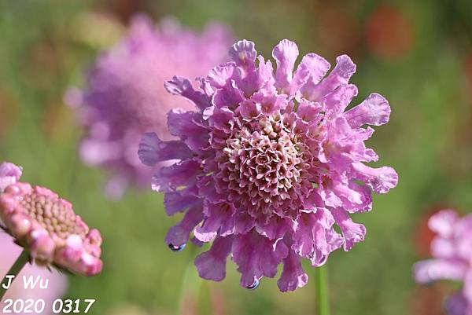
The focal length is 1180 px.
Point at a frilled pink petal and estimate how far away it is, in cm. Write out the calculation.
Pixel: (256, 257)
Endpoints: (237, 265), (285, 245)
Size in the image = √((285 − 237)² + (265 − 245)²) = 52 px
Real size ≈ 1.0 cm
Depth = focal length × real size / size in the image = 1180 × 1.0 / 52 = 22.7 cm
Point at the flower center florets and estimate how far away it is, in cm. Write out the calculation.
Pixel: (264, 161)
Endpoints: (262, 116), (266, 208)
Size in the image = √((266 − 262)² + (208 − 116)²) = 92 px
Real size ≈ 1.8 cm
Depth = focal length × real size / size in the image = 1180 × 1.8 / 92 = 23.1 cm
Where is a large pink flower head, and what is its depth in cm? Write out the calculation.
Pixel: (268, 164)
Endpoints: (200, 275), (341, 56)
Size in the image = √((341 − 200)² + (275 − 56)²) = 260 px
Real size ≈ 5.1 cm
Depth = focal length × real size / size in the image = 1180 × 5.1 / 260 = 23.1 cm
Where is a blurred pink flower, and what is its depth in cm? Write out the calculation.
Pixel: (140, 93)
Endpoints: (91, 165), (182, 28)
Size in the image = √((182 − 91)² + (165 − 28)²) = 164 px
Real size ≈ 5.3 cm
Depth = focal length × real size / size in the image = 1180 × 5.3 / 164 = 38.1 cm
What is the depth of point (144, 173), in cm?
37.6
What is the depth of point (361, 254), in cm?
45.4
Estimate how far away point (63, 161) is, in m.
0.437
